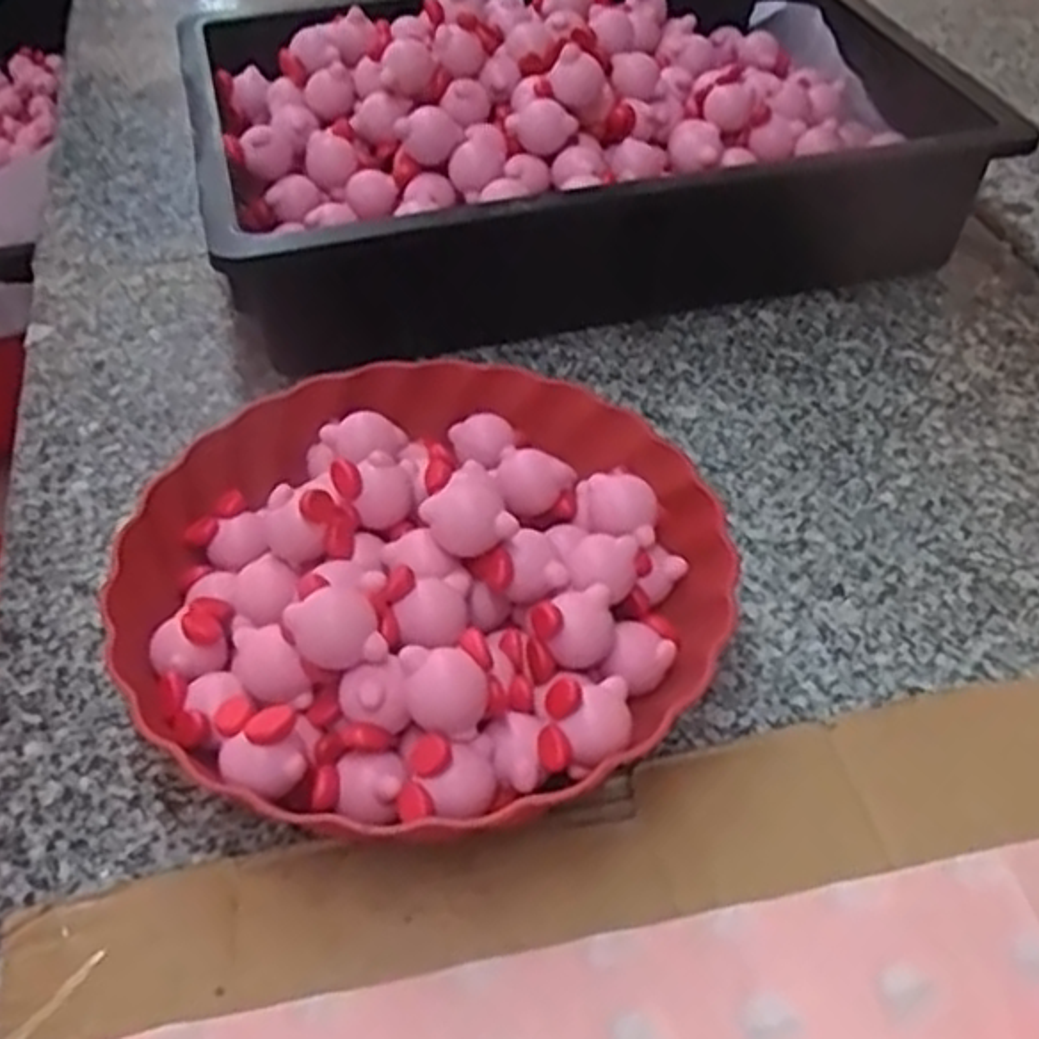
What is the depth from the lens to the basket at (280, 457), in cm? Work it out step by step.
Edges: (100, 599), (737, 599)
Real size across the line of sight ≈ 26.1 cm
Size in pixels = 737 − 100 = 637 px
Focal length ≈ 1080 px
Distance from the camera = focal length × real size / size in pixels = 1080 × 26.1 / 637 = 44.3 cm
